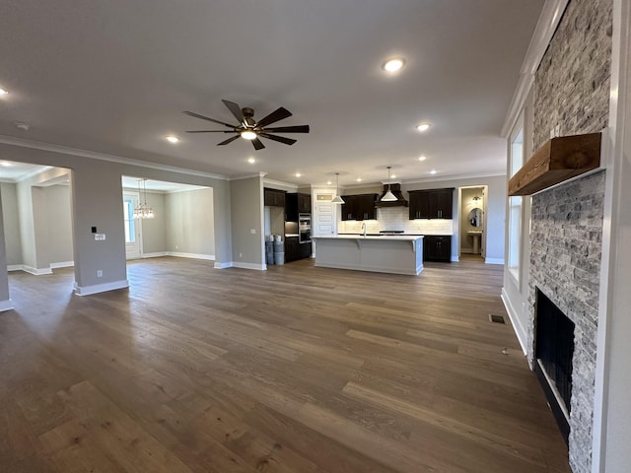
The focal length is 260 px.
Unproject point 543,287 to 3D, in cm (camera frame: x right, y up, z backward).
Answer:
(184, -41, -210)

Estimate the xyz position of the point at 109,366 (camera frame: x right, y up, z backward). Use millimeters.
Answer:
(-1995, -1258, -2527)

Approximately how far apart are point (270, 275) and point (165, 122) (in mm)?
4170

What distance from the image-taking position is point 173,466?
1.48 meters

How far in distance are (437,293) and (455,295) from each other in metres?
0.30

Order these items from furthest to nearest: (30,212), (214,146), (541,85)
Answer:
(30,212) > (214,146) > (541,85)

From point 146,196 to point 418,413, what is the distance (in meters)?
11.3

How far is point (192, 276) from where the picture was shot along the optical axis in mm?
6715

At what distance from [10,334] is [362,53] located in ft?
17.2

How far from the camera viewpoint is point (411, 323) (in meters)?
3.43

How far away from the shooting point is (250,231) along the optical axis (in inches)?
303

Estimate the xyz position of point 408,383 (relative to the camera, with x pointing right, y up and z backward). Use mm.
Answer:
(785, -1242, -2195)

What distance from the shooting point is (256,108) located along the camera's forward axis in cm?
319

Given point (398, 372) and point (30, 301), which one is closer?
point (398, 372)

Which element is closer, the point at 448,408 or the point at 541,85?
the point at 448,408

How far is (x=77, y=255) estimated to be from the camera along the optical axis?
5004 millimetres

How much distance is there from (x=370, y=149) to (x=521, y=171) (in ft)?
11.5

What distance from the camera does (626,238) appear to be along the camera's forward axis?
3.52ft

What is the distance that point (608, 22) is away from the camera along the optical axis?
47.4 inches

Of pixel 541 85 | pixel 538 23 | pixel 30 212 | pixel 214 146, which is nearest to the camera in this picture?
pixel 538 23

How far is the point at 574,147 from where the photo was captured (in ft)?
3.94

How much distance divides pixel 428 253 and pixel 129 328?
798cm
